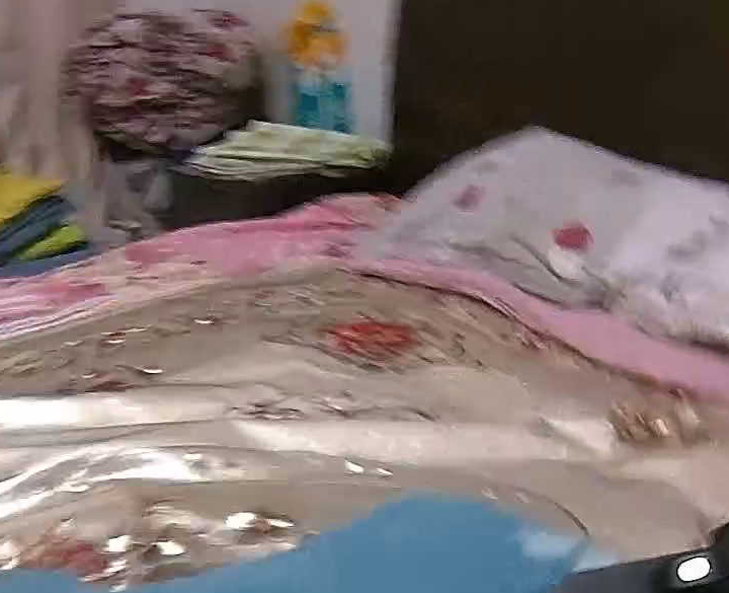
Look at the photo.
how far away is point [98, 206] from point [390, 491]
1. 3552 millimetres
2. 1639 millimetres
2

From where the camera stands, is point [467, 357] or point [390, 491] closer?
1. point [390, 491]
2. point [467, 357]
1

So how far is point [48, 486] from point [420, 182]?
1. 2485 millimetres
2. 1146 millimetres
2

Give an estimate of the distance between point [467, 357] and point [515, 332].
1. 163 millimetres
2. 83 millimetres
2

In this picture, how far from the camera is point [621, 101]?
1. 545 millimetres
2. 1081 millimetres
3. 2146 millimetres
2

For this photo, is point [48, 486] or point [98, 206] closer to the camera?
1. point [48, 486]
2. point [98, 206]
1

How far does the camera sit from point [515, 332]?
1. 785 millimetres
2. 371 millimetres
1

